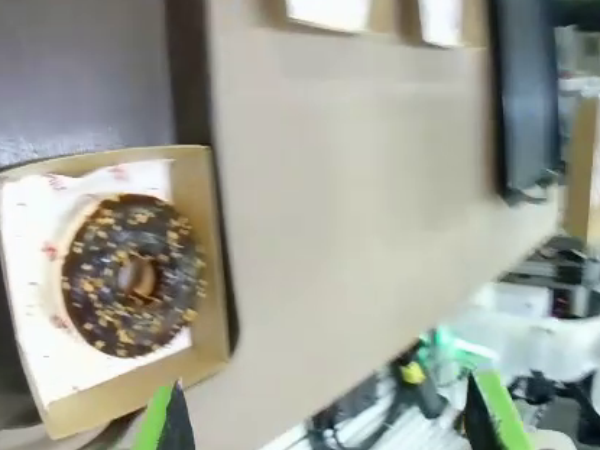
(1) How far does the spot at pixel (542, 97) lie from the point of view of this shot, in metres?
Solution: roughly 0.823 m
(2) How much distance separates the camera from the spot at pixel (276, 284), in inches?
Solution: roughly 16.6 in
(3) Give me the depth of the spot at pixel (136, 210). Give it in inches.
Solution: roughly 11.4 in
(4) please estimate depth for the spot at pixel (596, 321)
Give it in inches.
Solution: roughly 34.2 in
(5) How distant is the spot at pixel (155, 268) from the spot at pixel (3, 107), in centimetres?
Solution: roughly 12.7 cm
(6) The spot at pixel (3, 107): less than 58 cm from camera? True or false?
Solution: true
